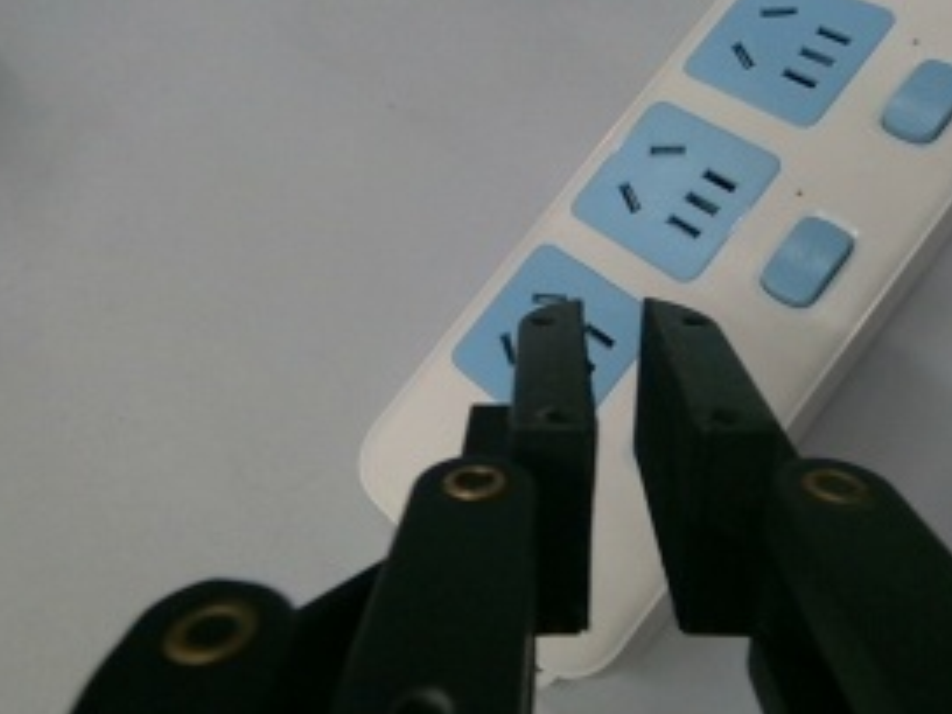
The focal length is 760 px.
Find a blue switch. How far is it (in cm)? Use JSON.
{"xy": [925, 103], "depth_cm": 15.1}
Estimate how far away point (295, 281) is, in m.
0.22
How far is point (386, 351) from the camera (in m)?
0.20
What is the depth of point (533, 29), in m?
0.23
